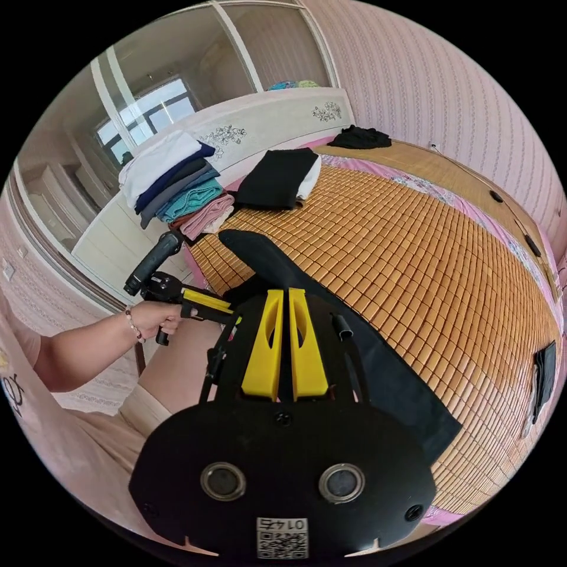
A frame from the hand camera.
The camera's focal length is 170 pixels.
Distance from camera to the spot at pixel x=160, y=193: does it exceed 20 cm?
Yes.
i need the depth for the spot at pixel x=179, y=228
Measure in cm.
~51.9 cm.
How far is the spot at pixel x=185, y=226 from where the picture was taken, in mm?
~513 mm.
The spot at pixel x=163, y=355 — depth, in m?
~0.269 m.
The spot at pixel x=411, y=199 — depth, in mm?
~443 mm.
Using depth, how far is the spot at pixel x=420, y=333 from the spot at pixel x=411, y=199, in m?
~0.498 m.
